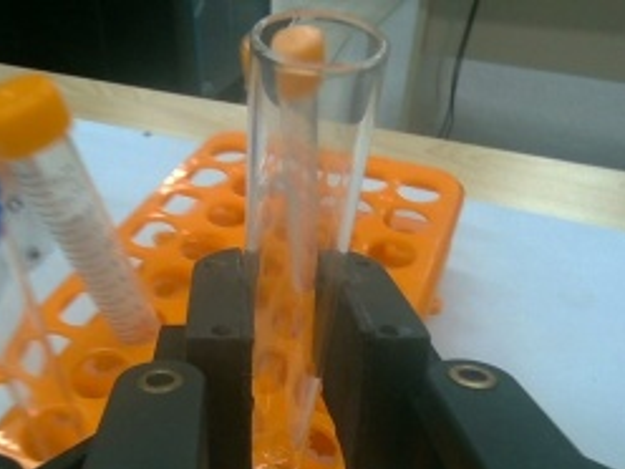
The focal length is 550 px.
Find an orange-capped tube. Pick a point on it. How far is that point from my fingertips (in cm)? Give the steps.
Where the fingertips would meet: at (286, 334), depth ~ 11.2 cm
Orange-capped tube: at (18, 112), depth ~ 11.8 cm
Ahead = object depth - fingertip depth = 11.8 - 11.2 = 0.6 cm
Right of the fingertips ~ -5.7 cm
Down from the fingertips ~ -4.8 cm
Distance = sqrt(ahead**2 + right**2 + down**2) = sqrt(0.6**2 + (-5.7)**2 + (-4.8)**2) = 7.5 cm
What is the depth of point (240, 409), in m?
0.078
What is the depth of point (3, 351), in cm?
13.9
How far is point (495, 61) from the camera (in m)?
1.299
